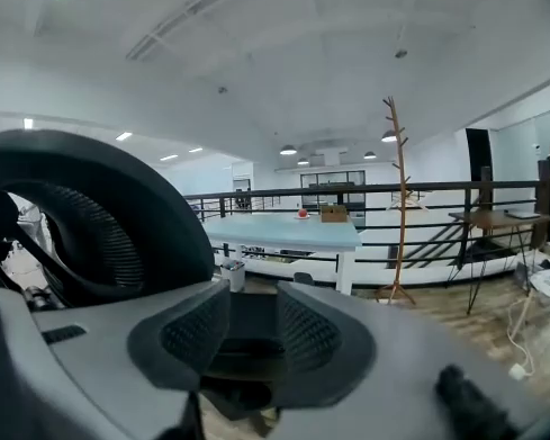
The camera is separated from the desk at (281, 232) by 115 centimetres.
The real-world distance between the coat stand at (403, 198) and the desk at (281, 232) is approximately 100 centimetres.
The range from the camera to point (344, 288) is 95 centimetres.
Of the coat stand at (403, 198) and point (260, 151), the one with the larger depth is point (260, 151).
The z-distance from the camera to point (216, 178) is 760 centimetres.
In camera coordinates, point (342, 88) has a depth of 374 centimetres.
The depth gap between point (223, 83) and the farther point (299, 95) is 84 centimetres.
